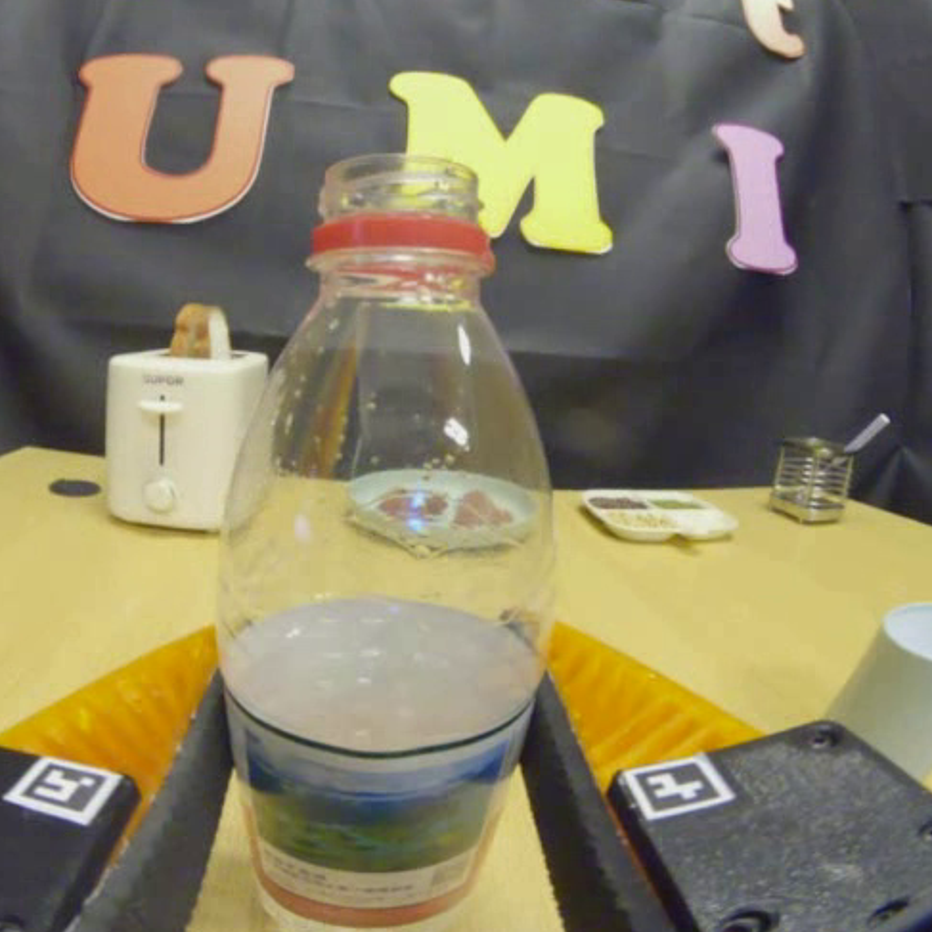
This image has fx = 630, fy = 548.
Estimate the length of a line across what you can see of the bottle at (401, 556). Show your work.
True size ≈ 5.5 cm
Edge pixels: (223, 545), (550, 566)
Size in pixels = √((550 − 223)² + (566 − 545)²) = 328 px
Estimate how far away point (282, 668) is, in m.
0.090
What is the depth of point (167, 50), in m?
0.774
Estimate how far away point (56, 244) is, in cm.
75.7
